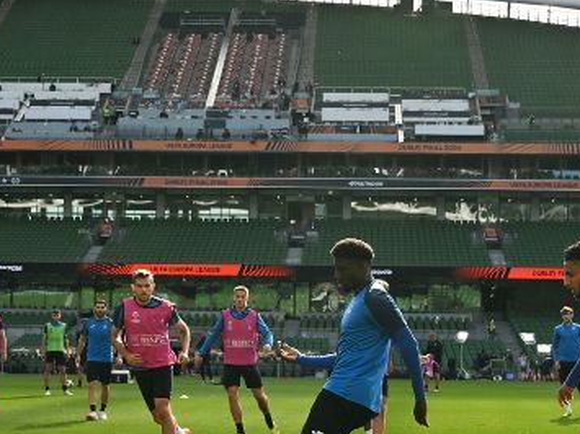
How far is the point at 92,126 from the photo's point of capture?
212 ft

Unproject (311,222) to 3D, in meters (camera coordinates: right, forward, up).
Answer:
(1.08, 63.58, -0.29)

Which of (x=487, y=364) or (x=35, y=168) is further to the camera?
(x=35, y=168)

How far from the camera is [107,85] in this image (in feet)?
225

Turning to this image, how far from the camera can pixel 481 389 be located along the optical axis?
1515 inches

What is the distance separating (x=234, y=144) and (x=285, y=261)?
279 inches

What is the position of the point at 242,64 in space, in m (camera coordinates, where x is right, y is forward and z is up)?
(-2.72, 71.56, 8.76)

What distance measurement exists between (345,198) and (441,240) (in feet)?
19.8

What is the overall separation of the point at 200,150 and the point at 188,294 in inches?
293

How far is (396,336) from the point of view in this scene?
8.76 metres

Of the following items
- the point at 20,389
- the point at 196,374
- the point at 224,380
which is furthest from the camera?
the point at 196,374

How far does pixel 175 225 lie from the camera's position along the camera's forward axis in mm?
63303

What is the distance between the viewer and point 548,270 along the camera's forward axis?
5657 centimetres

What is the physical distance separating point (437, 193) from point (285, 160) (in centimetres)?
793

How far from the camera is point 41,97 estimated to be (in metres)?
66.9

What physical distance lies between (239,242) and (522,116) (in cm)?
1697

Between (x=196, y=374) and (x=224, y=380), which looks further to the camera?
(x=196, y=374)

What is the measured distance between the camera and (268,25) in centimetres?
7608

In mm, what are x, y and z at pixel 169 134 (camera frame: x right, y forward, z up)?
(-6218, 63939, 4241)

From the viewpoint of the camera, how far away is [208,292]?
60.0 metres

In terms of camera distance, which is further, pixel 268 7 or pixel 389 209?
pixel 268 7

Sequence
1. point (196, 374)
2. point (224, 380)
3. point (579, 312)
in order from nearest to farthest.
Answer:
point (224, 380) → point (196, 374) → point (579, 312)

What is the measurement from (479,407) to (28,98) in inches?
1745
